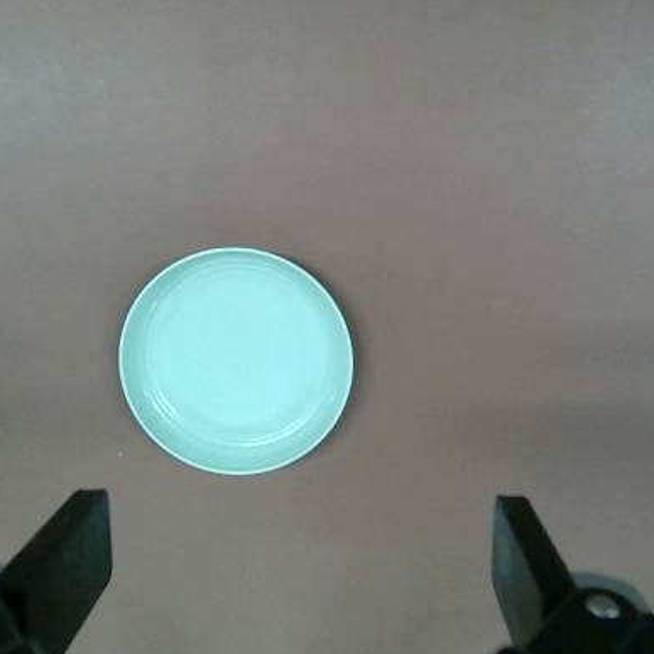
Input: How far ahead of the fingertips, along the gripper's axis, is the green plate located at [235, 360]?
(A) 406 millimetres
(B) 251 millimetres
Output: A
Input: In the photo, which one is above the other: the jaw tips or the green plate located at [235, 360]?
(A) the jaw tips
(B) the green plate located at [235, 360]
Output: B
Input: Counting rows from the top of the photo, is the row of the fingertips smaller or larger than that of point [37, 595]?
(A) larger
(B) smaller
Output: B
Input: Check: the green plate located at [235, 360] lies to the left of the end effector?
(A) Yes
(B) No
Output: A
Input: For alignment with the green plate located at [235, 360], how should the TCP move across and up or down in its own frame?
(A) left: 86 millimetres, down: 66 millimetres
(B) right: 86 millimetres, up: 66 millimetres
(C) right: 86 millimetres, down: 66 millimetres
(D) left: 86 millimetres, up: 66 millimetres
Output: A
